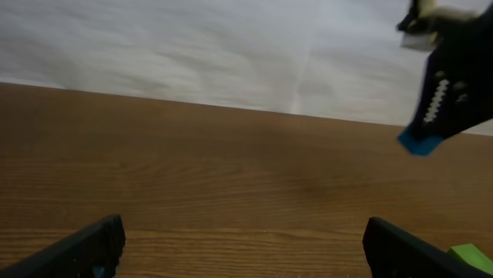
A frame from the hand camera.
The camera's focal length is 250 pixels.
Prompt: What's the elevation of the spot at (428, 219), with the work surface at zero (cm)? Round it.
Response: Its height is 0 cm.

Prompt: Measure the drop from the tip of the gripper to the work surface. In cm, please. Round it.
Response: The tips are 18 cm up.

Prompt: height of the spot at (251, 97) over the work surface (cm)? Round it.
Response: Its height is 3 cm.

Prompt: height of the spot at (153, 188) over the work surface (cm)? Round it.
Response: It's 0 cm up.

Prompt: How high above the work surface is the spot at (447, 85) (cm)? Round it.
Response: It's 22 cm up.

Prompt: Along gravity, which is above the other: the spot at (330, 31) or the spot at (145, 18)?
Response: It's the spot at (330, 31).

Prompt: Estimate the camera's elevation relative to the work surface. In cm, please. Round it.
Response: The camera is at 26 cm.

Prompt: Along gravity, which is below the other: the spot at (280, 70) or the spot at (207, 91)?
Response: It's the spot at (207, 91).

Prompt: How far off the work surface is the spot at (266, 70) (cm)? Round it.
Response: Its height is 10 cm.

